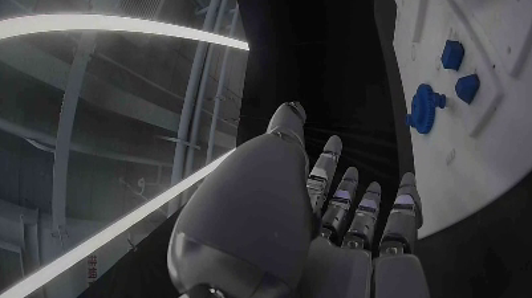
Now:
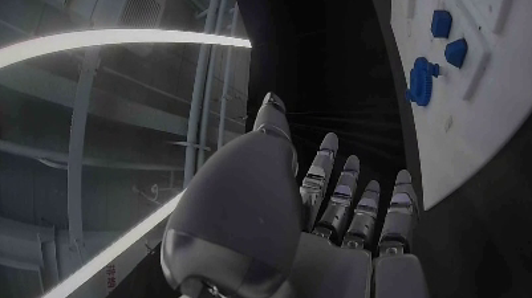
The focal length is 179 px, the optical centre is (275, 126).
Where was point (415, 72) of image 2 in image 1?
[418, 98]
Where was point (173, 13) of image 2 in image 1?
[172, 7]
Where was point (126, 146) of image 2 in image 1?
[116, 136]
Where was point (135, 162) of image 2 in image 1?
[124, 153]
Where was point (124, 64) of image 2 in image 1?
[119, 52]
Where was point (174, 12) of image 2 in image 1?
[174, 6]
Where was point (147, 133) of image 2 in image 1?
[138, 125]
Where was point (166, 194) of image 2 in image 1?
[153, 189]
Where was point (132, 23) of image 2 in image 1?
[130, 11]
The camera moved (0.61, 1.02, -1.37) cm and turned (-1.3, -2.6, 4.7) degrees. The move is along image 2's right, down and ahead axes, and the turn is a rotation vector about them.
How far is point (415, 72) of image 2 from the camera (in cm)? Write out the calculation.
Match in image 1: (418, 98)
Lens distortion: too large to triangulate
Depth by eye ≈ 20.9 cm
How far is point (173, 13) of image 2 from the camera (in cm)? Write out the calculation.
Match in image 1: (172, 7)
Lens distortion: too large to triangulate
Depth by eye ≈ 214.3 cm
